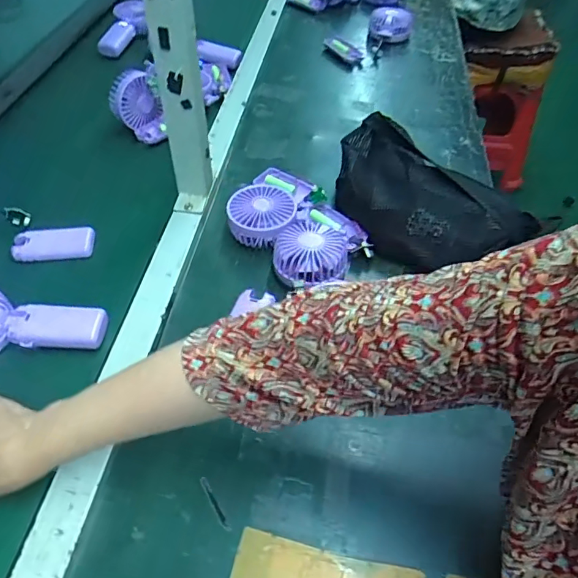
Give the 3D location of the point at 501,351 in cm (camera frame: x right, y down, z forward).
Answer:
(10.6, 3.1, 24.3)

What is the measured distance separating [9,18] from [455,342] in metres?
1.564

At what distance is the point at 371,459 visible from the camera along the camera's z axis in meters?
0.470

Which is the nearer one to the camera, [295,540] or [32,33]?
[295,540]

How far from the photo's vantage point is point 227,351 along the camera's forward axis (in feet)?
1.102

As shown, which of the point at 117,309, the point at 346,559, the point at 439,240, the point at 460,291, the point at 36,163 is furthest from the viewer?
the point at 117,309

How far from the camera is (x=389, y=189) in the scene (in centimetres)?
61.8

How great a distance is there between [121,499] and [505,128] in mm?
2032

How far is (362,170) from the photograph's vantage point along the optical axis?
691mm

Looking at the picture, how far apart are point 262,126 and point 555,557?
74.1 centimetres

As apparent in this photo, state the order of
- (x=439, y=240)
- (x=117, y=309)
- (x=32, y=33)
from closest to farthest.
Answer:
(x=439, y=240)
(x=117, y=309)
(x=32, y=33)

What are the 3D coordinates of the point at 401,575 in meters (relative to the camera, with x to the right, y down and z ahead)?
(0.089, 0.225, 0.382)

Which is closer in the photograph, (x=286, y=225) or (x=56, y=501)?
(x=56, y=501)

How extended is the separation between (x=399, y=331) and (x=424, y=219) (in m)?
0.331

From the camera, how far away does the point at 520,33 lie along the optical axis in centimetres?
166.4

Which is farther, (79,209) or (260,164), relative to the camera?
(79,209)

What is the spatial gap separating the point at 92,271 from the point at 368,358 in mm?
918

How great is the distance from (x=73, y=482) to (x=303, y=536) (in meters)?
0.202

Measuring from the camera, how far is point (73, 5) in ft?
4.293

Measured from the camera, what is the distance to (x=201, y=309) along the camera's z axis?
616 mm

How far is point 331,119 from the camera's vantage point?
2.763 ft

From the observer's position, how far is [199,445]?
0.450m

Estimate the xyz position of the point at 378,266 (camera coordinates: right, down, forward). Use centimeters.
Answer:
(11.4, -2.9, 62.3)
